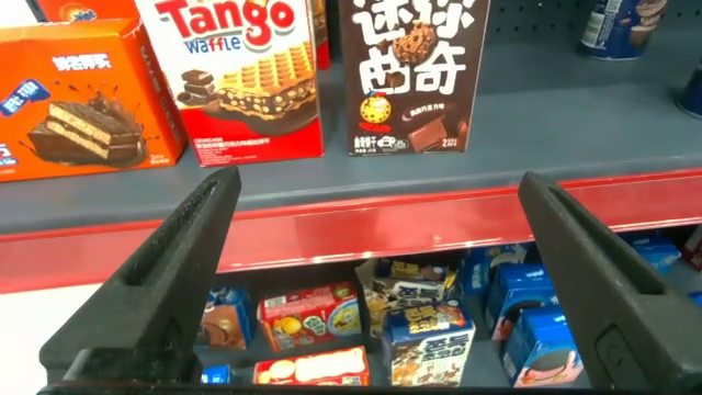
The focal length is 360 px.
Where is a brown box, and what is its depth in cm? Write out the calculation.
Position in the image: (411, 71)
Endpoints: (344, 77), (477, 77)
Span in the image = 477 - 344 = 133 px
Actual span ~ 8.6 cm
Distance from the camera = focal length * actual span / span in the image = 360 * 8.6 / 133 = 23.3 cm
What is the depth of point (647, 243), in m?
0.574
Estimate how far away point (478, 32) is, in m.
0.215
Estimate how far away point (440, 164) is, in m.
0.251
